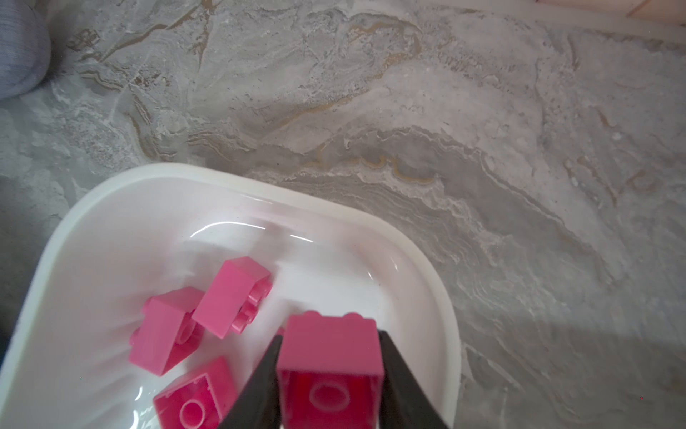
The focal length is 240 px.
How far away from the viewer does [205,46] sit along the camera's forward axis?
173mm

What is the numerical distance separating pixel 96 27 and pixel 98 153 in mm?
93

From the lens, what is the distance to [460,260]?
152 millimetres

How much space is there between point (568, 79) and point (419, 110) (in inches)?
4.10

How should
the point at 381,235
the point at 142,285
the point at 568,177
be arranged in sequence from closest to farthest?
the point at 381,235
the point at 142,285
the point at 568,177

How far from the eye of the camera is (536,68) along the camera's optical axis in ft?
0.540

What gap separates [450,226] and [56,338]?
0.204m

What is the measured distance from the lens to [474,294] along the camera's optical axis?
0.149 meters

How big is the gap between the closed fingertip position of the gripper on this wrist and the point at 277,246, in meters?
0.069

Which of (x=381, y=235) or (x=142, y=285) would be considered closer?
(x=381, y=235)

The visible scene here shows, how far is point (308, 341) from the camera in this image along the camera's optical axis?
74 millimetres

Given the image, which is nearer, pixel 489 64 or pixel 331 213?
pixel 331 213

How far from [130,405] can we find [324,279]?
5.24 inches

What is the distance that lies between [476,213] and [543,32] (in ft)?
0.432

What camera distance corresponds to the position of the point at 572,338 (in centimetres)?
14.4

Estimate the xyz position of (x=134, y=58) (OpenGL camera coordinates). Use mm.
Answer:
(-141, 105, -174)

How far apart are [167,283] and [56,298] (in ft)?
0.166

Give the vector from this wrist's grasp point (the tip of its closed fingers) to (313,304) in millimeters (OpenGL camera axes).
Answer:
(-7, -4, -53)

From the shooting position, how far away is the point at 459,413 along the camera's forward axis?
0.456 ft

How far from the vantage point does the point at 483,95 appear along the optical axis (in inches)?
6.43

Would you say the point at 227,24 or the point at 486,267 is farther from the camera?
the point at 227,24

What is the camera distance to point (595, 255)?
15.0 centimetres

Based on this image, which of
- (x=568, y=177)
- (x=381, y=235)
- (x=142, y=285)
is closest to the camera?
(x=381, y=235)

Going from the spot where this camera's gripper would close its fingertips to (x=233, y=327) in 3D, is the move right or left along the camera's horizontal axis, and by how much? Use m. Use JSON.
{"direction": "left", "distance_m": 0.046}

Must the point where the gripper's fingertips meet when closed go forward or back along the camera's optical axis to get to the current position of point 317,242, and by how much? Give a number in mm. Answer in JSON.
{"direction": "forward", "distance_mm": 53}

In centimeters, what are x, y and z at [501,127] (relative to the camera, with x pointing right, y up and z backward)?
(11.8, 5.2, -16.1)

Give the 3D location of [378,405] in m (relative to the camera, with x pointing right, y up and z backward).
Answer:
(0.015, -0.053, -0.068)
